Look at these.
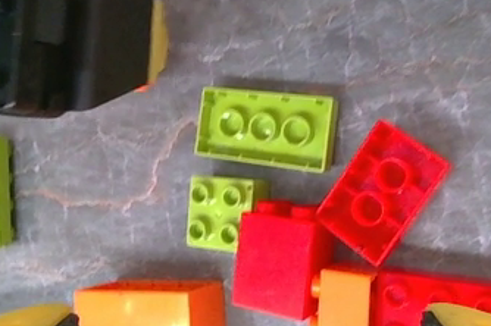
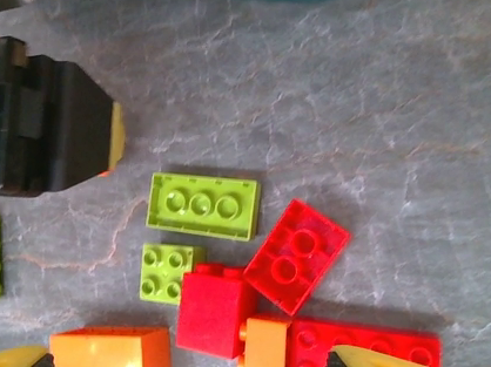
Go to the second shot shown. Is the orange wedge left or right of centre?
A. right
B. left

B. left

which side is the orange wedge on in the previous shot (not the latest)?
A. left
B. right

A. left

